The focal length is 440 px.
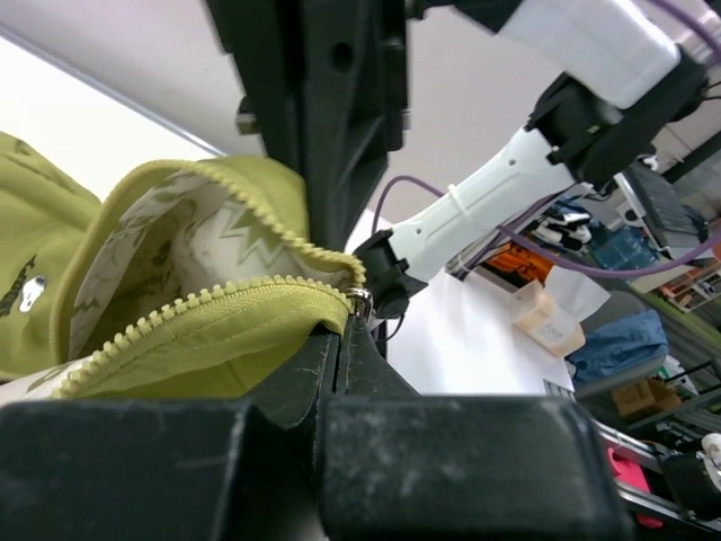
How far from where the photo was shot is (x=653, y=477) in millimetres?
864

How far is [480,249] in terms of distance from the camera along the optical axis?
0.866 metres

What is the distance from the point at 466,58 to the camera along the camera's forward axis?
0.646 metres

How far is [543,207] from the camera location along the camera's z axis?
2.581 feet

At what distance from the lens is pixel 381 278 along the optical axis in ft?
1.644

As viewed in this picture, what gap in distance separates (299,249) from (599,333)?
1632mm

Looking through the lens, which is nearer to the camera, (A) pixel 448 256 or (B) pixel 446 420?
(B) pixel 446 420

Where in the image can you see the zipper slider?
(358,298)

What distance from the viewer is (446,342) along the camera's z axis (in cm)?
74.5

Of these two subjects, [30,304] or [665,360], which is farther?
[665,360]

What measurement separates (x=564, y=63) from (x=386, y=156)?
0.699ft

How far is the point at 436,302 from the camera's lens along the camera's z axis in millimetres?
798

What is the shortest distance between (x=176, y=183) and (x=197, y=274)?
0.033 metres

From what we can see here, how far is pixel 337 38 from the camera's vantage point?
0.137m

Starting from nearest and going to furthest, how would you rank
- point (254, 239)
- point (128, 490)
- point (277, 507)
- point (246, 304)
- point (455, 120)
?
point (128, 490)
point (277, 507)
point (246, 304)
point (254, 239)
point (455, 120)

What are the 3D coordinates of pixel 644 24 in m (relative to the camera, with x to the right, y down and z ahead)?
(0.203, -0.179, 0.317)

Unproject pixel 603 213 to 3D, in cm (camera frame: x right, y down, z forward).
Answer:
(45.1, -10.9, 82.9)

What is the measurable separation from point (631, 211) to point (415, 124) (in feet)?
1.397
